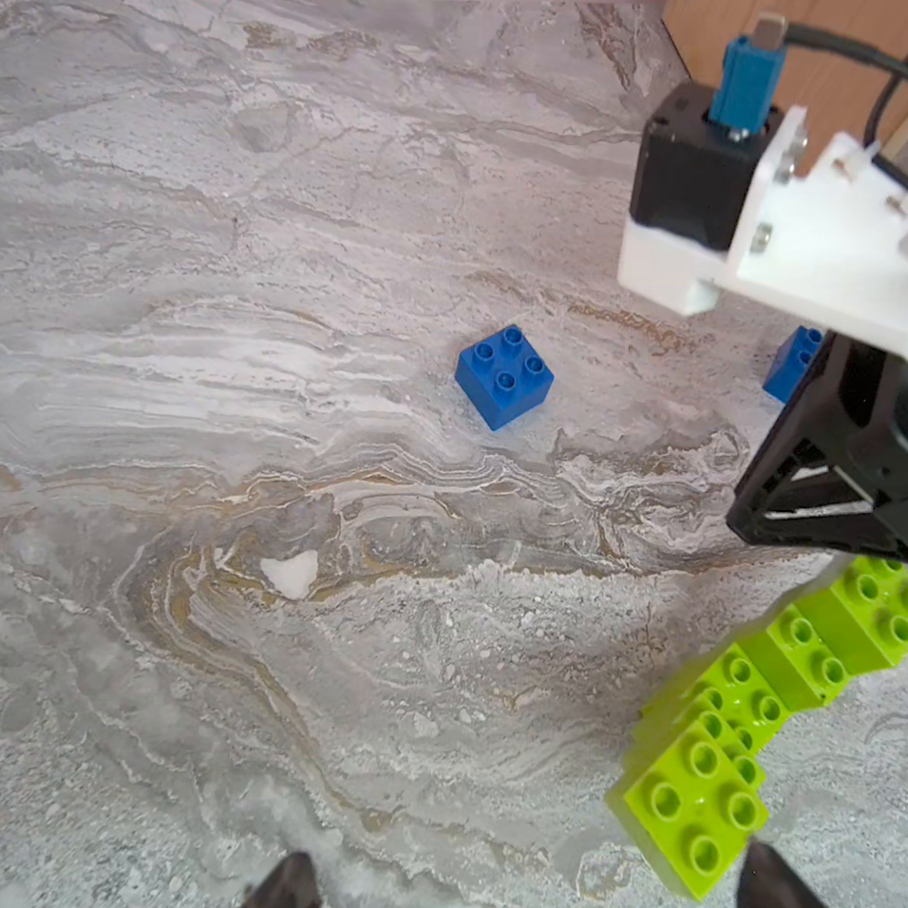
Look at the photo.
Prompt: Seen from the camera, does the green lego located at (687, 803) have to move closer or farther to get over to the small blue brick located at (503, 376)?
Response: Farther.

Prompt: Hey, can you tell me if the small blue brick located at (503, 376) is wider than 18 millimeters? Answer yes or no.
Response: Yes.

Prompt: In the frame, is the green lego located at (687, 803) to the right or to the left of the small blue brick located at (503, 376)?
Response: Right.

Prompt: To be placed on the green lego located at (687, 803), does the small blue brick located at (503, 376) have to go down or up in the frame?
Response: Down.

